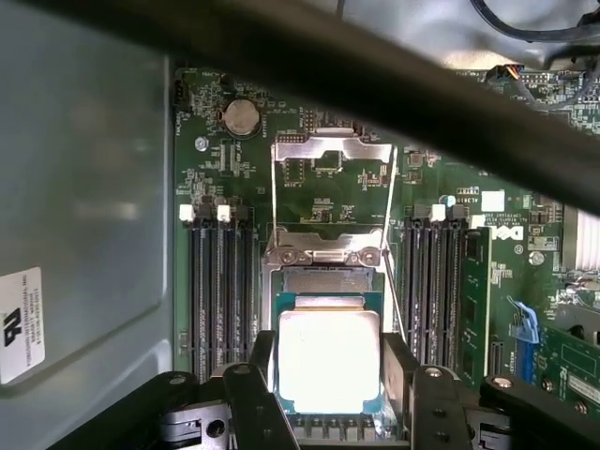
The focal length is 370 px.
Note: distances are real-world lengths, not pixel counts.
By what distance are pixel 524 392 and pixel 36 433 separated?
142 millimetres

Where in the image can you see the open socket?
(325,287)

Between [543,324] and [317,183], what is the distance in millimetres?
145

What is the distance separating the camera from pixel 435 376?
10.9cm

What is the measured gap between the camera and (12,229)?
0.099m

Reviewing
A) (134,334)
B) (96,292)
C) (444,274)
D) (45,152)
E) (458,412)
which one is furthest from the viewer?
(444,274)

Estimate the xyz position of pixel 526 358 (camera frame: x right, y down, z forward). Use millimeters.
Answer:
(127, 73, 207)

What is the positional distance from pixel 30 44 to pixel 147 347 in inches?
5.67

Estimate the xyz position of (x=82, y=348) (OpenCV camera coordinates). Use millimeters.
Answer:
(-79, 43, 133)

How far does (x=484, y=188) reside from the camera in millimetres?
211

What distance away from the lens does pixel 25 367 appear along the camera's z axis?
107 mm

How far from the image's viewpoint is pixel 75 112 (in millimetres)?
123

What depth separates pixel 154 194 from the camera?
0.196 metres

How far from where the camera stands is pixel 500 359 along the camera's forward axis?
0.214 meters

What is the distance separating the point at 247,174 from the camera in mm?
213

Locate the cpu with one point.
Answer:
[329, 361]

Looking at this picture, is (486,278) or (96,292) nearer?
(96,292)

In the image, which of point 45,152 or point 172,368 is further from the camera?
point 172,368

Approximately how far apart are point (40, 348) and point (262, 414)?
77mm
